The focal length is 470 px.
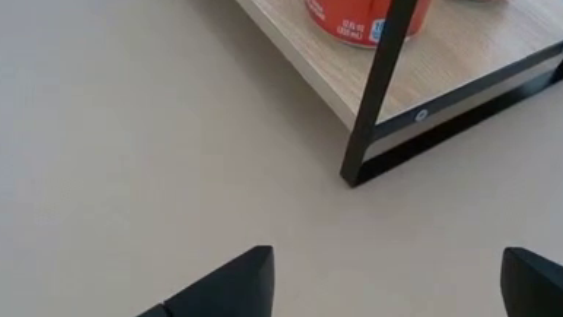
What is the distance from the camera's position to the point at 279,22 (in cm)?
26.1

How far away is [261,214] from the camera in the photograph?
241 millimetres

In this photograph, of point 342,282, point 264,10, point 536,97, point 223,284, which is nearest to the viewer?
point 223,284

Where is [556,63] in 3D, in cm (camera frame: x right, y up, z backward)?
(20.5, 7.2, -33.2)

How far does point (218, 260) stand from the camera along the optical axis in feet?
0.732

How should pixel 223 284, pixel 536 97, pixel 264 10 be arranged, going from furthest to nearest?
pixel 536 97, pixel 264 10, pixel 223 284

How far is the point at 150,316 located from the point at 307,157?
0.199 m

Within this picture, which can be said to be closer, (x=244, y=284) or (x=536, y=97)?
(x=244, y=284)

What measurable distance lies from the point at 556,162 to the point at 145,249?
0.246 m

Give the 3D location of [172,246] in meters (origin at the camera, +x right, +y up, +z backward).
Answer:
(-0.050, -0.041, -0.227)

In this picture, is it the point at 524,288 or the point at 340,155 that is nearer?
the point at 524,288

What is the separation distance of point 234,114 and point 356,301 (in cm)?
13.0

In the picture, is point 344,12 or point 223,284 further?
point 344,12

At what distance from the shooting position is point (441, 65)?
0.824 feet

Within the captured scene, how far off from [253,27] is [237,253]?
17.4 centimetres

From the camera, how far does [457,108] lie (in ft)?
0.928

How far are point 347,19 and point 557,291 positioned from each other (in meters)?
0.185

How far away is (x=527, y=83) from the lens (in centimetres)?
32.3

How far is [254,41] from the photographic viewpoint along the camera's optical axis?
32.7 centimetres

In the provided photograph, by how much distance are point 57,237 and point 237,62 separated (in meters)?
0.149

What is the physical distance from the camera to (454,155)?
278 mm

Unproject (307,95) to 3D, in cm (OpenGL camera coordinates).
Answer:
(1.7, 3.9, -29.8)

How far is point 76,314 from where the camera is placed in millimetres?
204
